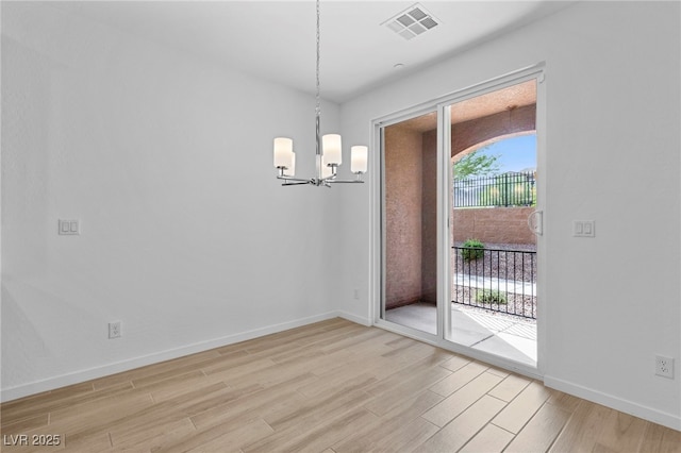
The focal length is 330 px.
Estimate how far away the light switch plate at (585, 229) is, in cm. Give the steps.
Endpoints: (573, 229), (594, 229)
Physical size ≈ 15.3 cm
Size in the image = 594 − 573 = 21 px
Depth = focal length × physical size / size in the image = 330 × 15.3 / 21 = 240.4 cm
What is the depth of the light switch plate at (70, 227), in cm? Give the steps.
Endpoints: (57, 227), (79, 227)
Physical size ≈ 16.9 cm
Size in the image = 79 − 57 = 22 px
Depth = focal length × physical size / size in the image = 330 × 16.9 / 22 = 253.5 cm
